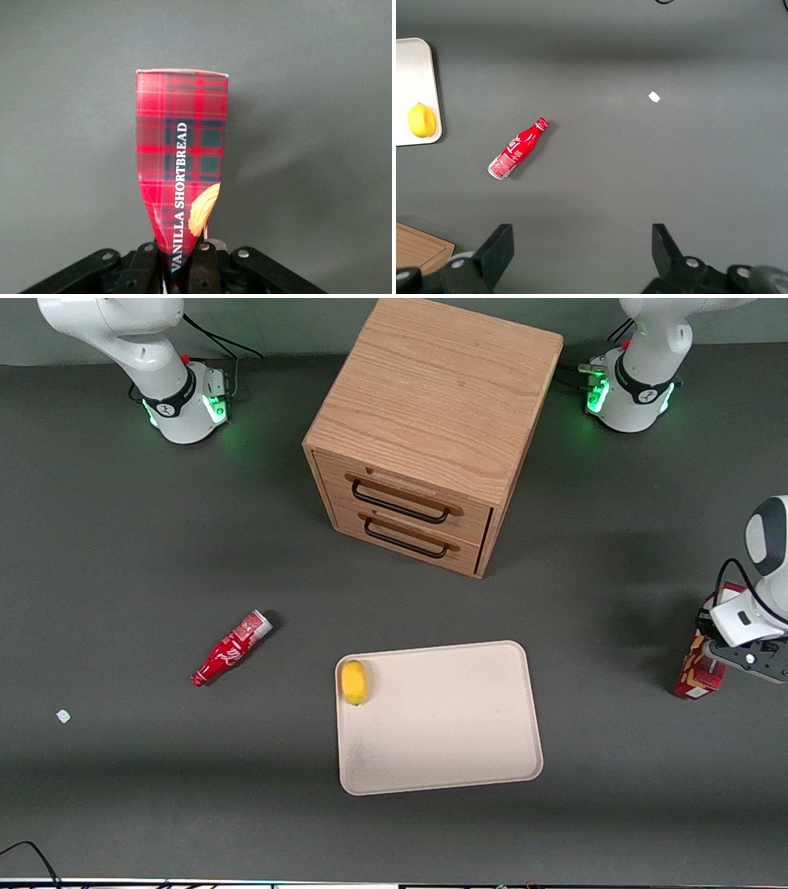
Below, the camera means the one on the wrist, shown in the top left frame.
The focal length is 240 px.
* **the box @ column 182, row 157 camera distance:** 101 millimetres
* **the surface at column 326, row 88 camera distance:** 215 millimetres
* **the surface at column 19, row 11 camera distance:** 217 millimetres
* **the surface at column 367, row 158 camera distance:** 224 millimetres
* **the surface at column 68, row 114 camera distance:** 231 millimetres
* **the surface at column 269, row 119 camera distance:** 223 millimetres
